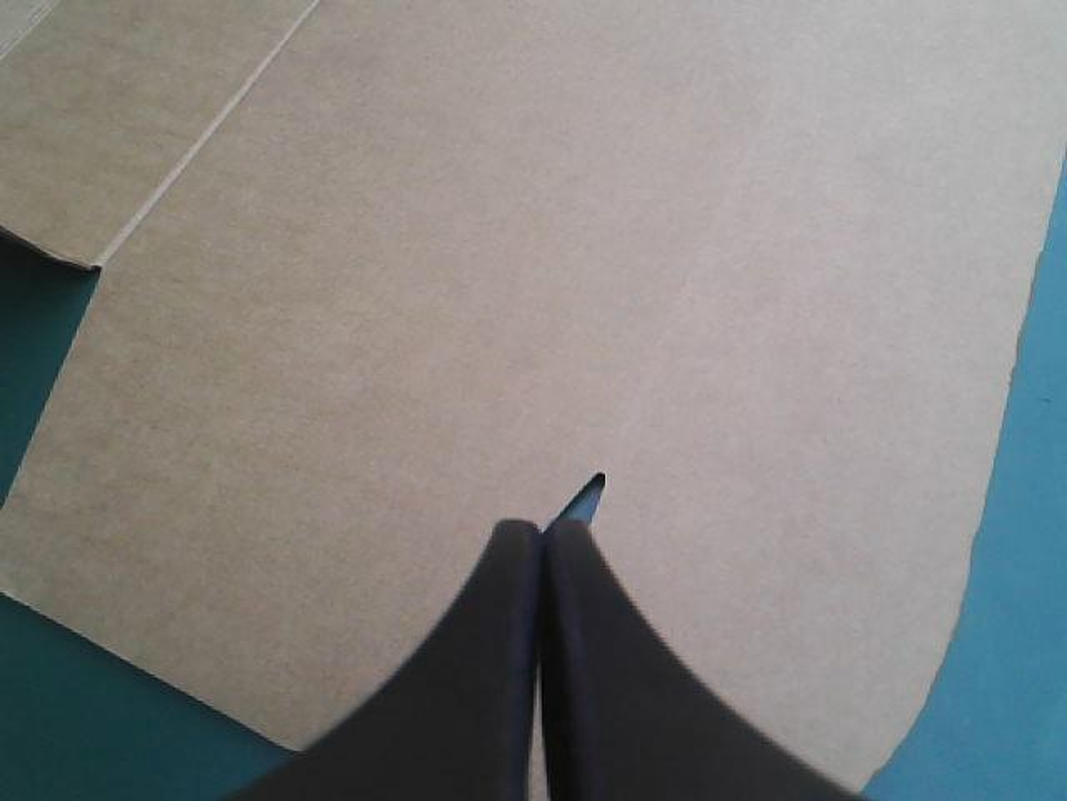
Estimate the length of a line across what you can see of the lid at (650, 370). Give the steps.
Actual size ≈ 27.9 cm
Edges: (83, 327), (1003, 398)
Size in pixels = sqrt((1003 - 83)^2 + (398 - 327)^2) = 923 px
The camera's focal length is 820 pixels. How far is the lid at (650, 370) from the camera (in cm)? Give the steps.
Distance = focal length * actual size / size in pixels = 820 * 27.9 / 923 = 24.8 cm
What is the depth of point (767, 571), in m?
0.225
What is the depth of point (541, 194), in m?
0.281
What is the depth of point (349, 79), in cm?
30.1
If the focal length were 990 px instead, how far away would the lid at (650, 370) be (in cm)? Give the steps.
Distance = focal length * actual size / size in pixels = 990 * 27.9 / 923 = 29.9 cm
